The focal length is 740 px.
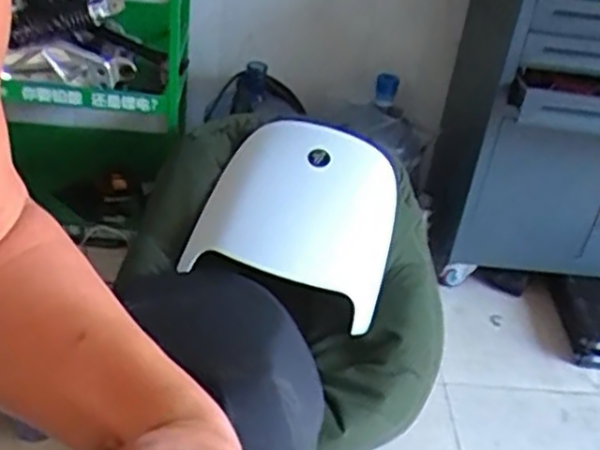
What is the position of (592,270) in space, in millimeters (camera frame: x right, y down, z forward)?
(742, 115, 1880)

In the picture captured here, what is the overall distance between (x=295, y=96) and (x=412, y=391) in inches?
30.98

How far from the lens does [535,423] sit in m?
1.540

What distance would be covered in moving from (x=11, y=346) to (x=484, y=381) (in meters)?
1.376

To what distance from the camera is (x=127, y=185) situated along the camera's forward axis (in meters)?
1.812

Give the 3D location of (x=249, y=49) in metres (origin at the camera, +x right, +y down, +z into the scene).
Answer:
(-0.121, -0.425, 1.789)

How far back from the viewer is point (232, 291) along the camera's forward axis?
53.75 inches

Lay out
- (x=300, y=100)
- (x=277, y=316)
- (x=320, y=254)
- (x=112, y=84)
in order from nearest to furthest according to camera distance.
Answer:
(x=277, y=316) → (x=320, y=254) → (x=112, y=84) → (x=300, y=100)

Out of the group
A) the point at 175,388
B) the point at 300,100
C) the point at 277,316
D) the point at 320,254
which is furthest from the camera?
the point at 300,100

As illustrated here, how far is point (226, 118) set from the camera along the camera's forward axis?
5.486ft

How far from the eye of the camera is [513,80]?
4.977 ft

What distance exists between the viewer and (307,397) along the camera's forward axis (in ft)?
3.535

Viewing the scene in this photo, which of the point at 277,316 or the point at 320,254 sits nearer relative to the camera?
the point at 277,316

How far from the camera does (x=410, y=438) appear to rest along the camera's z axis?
1469 millimetres

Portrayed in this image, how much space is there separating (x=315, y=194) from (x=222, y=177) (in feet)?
0.654

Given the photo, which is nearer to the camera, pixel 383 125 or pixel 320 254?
pixel 320 254

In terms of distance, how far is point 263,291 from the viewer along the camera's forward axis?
1.345 meters

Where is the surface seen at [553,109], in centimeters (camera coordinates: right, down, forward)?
(53.9, -24.6, 157.3)

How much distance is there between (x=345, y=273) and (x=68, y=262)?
1046mm

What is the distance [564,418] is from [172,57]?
3.648 feet

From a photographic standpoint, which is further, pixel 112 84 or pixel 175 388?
pixel 112 84

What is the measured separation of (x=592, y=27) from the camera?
1.581 metres

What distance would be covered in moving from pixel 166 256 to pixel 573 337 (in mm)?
975
